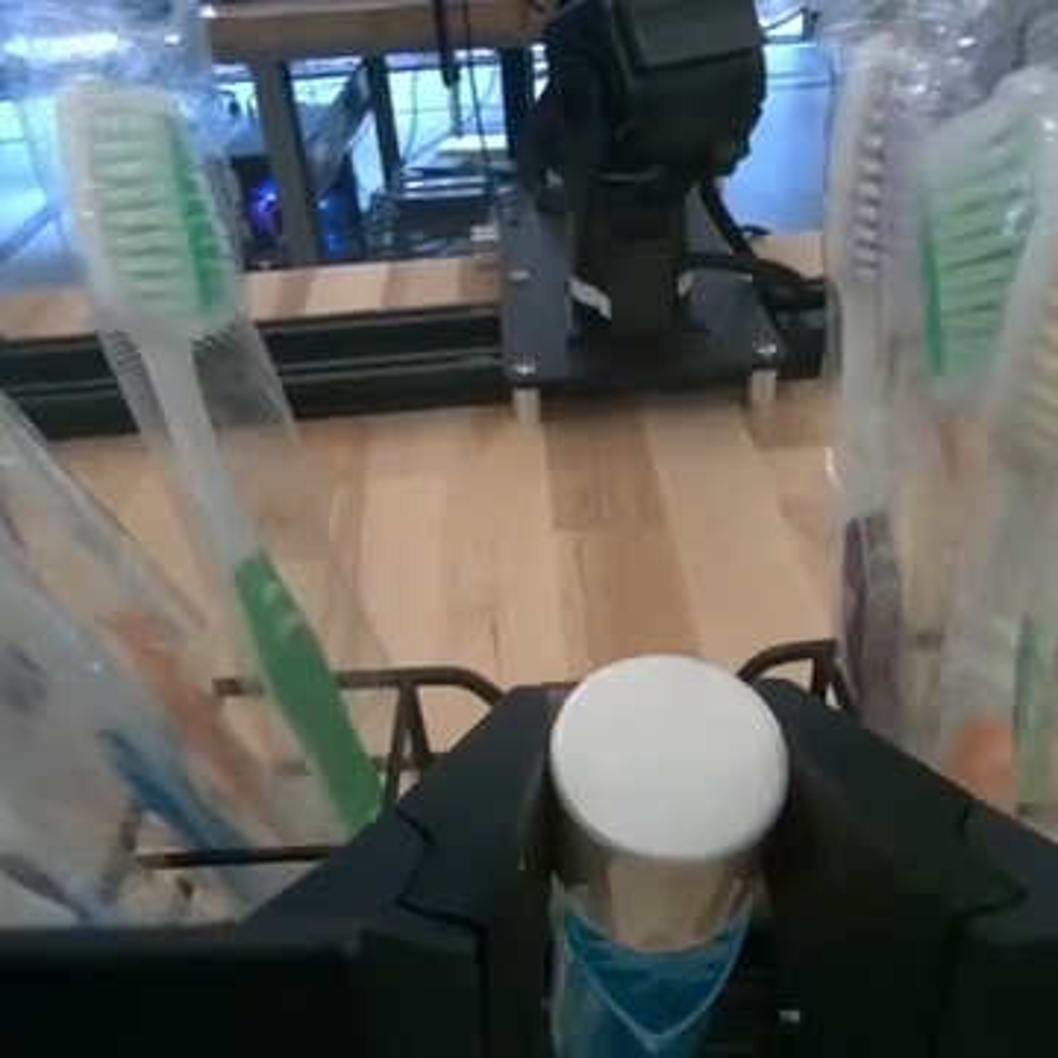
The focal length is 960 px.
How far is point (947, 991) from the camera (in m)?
0.060
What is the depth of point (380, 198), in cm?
251.7
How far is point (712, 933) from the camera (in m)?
0.089
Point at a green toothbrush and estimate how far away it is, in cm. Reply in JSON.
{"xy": [148, 224], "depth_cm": 11.4}
